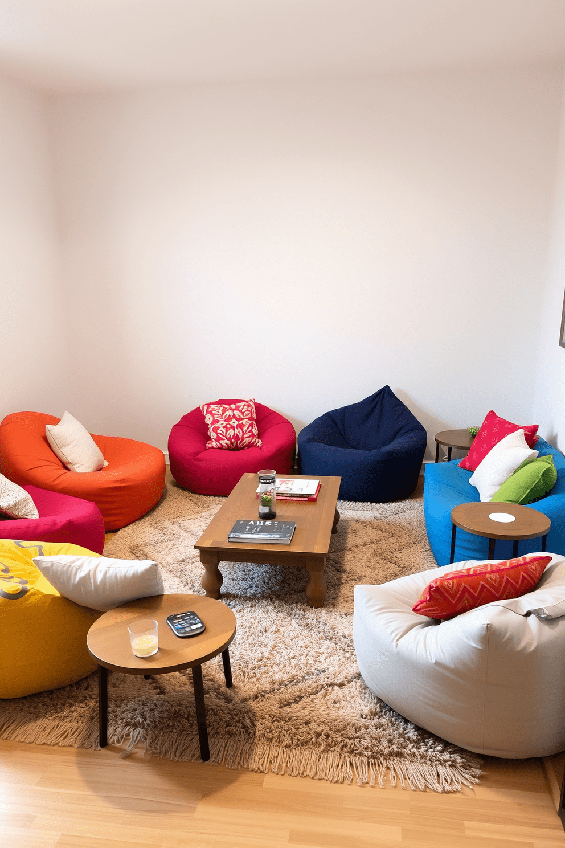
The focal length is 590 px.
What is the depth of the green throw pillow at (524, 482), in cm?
314.8
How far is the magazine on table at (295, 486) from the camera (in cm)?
362.1
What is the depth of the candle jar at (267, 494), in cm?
324.4
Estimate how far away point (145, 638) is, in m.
1.96
